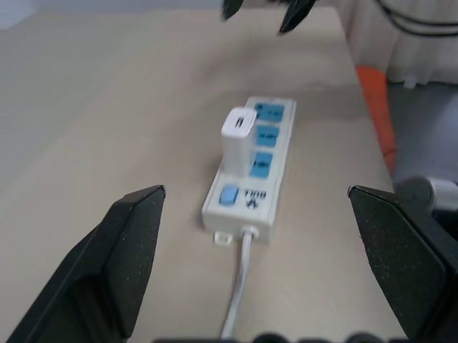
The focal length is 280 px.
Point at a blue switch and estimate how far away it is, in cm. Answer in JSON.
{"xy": [227, 196], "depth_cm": 20.4}
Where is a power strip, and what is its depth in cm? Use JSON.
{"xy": [242, 198], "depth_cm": 20.8}
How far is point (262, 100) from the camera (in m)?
0.28
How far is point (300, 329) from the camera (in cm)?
17.4
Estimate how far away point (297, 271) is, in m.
0.20
